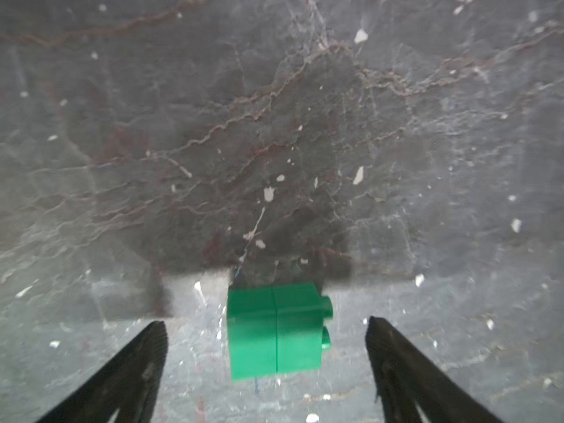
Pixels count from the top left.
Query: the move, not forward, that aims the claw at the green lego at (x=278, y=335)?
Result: 0.4 cm to the right; 0.6 cm up
